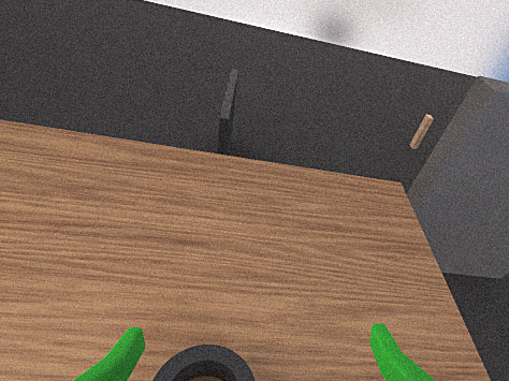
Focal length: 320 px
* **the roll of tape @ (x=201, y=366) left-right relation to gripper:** left
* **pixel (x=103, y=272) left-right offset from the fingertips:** 246 mm to the left
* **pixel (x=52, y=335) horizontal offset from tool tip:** 269 mm to the left
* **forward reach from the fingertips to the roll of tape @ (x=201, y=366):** 181 mm
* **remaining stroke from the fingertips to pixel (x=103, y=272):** 305 mm
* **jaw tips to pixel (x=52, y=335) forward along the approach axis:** 214 mm
